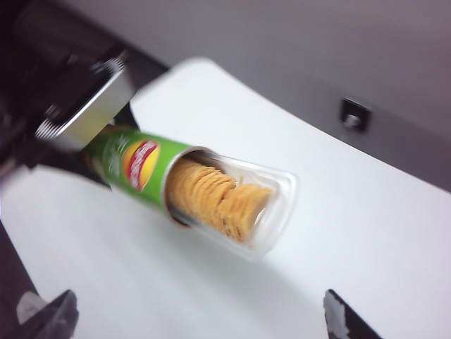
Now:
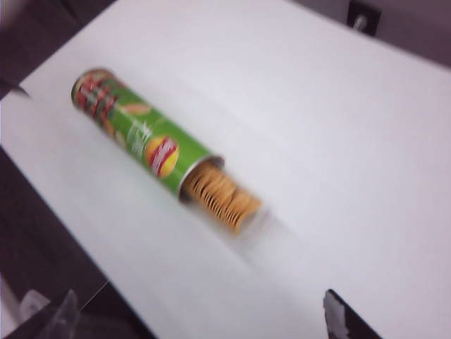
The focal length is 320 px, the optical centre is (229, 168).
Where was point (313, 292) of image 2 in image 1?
out of view
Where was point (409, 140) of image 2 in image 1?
[388, 247]
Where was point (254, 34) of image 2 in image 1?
[248, 138]
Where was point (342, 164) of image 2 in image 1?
[325, 268]
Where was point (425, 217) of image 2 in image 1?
[405, 330]
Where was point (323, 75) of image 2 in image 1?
[308, 179]
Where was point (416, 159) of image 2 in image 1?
[396, 267]
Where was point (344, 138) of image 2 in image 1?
[327, 241]
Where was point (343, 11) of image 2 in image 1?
[334, 111]
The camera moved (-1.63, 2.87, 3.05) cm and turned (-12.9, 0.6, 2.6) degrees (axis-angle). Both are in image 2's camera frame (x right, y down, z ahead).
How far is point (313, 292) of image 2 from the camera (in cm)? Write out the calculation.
In image 1: out of view, so can't triangulate
Depth by eye ≈ 31.3 cm
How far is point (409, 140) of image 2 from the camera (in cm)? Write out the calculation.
In image 1: (388, 247)
Lens distortion: small
Corrected for the turn = (388, 247) rotated by (12.9, -0.6, -2.6) degrees = (381, 166)
Shift in x = 381 - 409 = -28 px
Pixels from centre = 381 - 229 = 152 px
Depth = (focal length · move right - pixels from centre · move ahead) / shift = (320 · (-1.63) - 152 · 3.05) / (-28) = (-521.6 - 463.6) / (-28) = -985.2 / (-28) = 35.2 cm
